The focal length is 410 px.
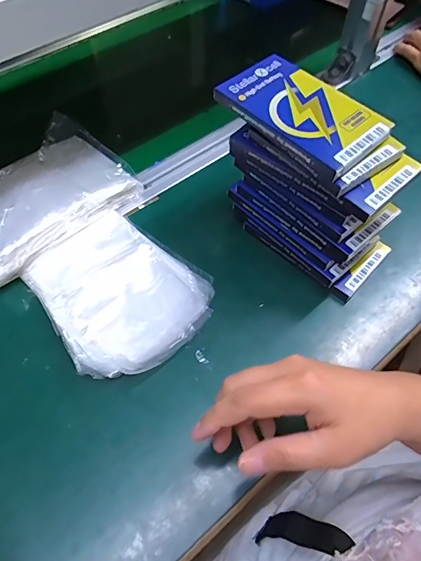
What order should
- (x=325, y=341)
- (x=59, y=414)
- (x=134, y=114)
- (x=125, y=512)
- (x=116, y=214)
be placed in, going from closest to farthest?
(x=125, y=512)
(x=59, y=414)
(x=325, y=341)
(x=116, y=214)
(x=134, y=114)

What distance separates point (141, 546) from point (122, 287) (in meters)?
0.21

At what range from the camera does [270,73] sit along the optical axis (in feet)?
1.20

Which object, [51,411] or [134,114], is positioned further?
[134,114]

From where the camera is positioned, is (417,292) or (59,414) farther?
(417,292)

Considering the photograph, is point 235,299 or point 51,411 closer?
point 51,411

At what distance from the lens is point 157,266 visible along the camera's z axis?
16.18 inches

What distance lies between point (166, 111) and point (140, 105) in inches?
2.40

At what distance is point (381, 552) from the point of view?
236 mm

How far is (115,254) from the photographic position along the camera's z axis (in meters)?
0.42

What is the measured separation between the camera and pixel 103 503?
314 millimetres

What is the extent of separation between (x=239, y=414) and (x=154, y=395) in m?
0.12

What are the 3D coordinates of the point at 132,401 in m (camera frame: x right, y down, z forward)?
(-0.066, 0.103, 0.350)

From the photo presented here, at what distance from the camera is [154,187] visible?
0.50m

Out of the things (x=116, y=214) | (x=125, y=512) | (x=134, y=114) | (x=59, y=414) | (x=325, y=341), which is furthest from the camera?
(x=134, y=114)

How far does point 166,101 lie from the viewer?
0.96 meters

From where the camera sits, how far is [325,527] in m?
0.31

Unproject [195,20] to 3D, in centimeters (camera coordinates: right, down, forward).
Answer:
(-3.0, -50.7, 80.2)

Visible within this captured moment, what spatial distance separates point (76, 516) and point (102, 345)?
13.0 cm

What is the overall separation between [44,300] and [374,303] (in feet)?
1.05

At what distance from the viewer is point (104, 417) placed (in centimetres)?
34.3

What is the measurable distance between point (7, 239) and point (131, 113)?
27.38 inches

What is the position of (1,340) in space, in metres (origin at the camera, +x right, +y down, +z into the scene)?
(-0.198, 0.057, 0.390)
